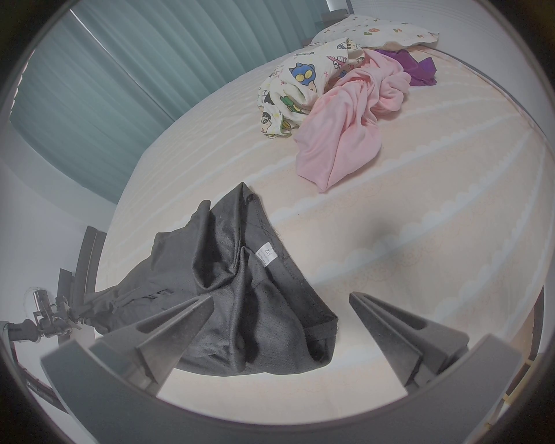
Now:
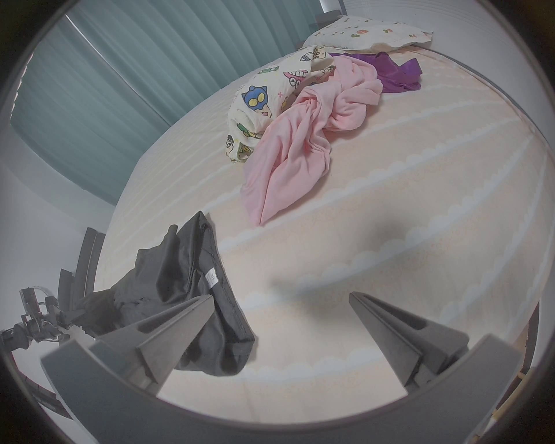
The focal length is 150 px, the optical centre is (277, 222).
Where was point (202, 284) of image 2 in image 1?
[254, 263]
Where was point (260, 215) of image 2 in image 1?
[328, 178]
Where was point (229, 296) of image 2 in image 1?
[294, 272]
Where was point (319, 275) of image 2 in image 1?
[397, 234]
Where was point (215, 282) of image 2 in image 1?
[272, 258]
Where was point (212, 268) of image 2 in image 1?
[267, 242]
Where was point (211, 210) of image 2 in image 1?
[254, 183]
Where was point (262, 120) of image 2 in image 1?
[311, 94]
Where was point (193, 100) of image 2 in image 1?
[198, 95]
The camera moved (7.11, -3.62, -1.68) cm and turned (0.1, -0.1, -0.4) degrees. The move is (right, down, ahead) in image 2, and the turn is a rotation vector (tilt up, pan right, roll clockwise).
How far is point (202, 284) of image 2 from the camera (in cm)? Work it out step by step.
Match in image 1: (254, 263)
Lens distortion: too large to triangulate
Depth by eye ≈ 17.1 cm
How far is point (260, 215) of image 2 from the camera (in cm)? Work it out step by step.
Match in image 1: (328, 178)
Lens distortion: small
Without the rotation = (328, 178) rotated by (-0.1, 0.1, 0.4) degrees = (329, 179)
Disparity in x = 329 − 260 = 69 px
Pixels from centre = 329 − 277 = 52 px
Depth = (focal length × move right − pixels from centre × move ahead) / disparity = (150 × 7.11 − 52 × (-1.68)) / 69 = (1066.5 − (-87.36)) / 69 = 1153.86 / 69 = 16.7 cm
